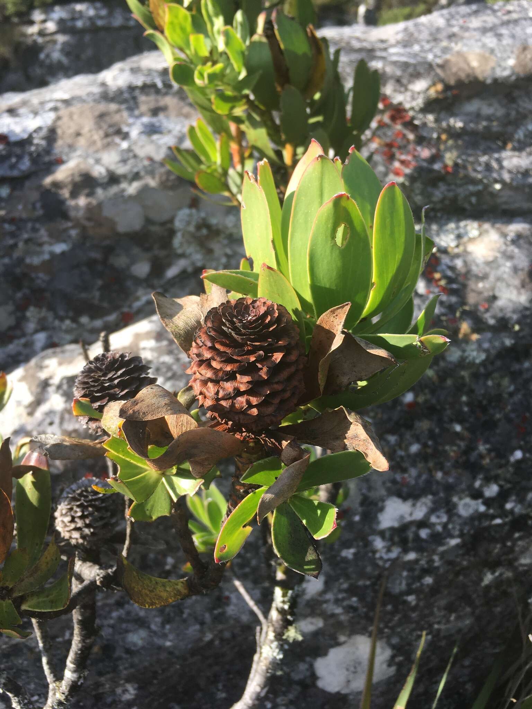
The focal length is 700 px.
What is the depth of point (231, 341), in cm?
23.3
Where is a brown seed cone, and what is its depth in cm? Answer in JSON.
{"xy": [247, 364], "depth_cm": 22.9}
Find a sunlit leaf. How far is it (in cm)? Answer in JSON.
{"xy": [294, 542], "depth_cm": 24.6}
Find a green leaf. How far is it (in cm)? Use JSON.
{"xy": [304, 220], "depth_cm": 24.0}
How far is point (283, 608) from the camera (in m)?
0.37
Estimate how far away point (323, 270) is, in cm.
23.7
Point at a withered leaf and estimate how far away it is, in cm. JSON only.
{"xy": [184, 448], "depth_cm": 22.4}
